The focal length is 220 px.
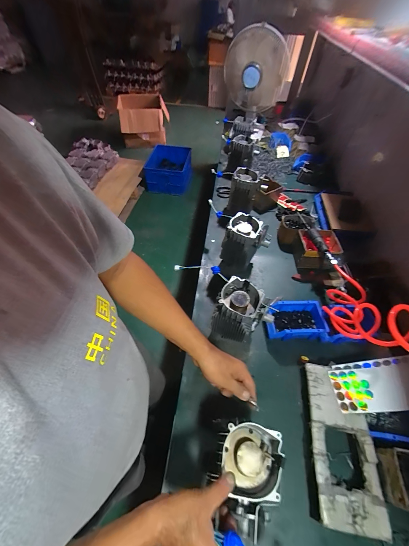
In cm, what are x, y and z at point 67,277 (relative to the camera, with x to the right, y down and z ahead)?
(-12.9, 0.4, 21.0)

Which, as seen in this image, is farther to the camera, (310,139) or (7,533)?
(310,139)

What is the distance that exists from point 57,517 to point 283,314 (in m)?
0.734

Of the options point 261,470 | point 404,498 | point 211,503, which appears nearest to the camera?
point 211,503

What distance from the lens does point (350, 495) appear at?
496 mm

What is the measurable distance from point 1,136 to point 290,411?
790 millimetres

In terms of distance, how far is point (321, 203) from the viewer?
46.16 inches

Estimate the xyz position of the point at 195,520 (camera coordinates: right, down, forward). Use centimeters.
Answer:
(-1.3, 35.6, 32.3)

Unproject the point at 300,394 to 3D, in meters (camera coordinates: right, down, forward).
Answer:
(0.288, 0.363, 0.670)

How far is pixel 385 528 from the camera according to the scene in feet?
1.540

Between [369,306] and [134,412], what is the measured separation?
24.37 inches

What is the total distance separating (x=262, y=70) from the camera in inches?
52.50

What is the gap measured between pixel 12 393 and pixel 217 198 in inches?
48.82

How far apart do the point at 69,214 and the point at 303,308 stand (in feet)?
2.543

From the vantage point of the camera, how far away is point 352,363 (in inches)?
25.54

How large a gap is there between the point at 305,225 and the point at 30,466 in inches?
42.17

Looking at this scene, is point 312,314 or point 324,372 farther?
point 312,314

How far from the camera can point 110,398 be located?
276 mm

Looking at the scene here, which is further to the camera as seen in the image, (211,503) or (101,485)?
(211,503)

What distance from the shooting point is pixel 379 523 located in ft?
1.553

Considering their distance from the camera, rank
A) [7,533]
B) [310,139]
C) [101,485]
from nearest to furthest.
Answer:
[7,533]
[101,485]
[310,139]

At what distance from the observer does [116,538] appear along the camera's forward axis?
11.26 inches

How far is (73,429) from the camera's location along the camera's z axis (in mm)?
209
